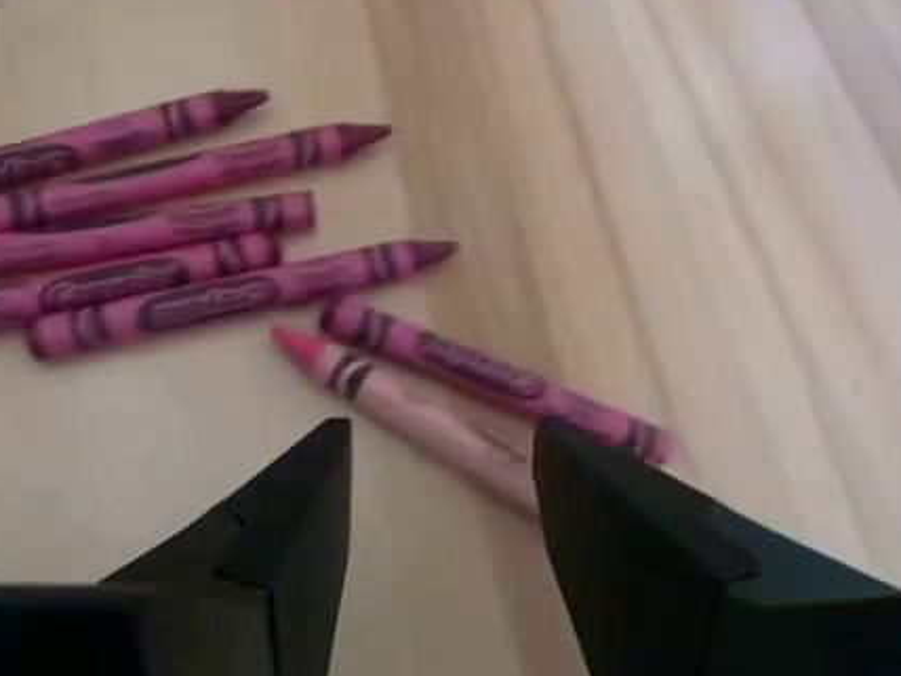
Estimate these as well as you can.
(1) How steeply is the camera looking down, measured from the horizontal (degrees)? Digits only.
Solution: 65
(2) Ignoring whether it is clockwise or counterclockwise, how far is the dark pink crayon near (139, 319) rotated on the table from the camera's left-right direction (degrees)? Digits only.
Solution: 21
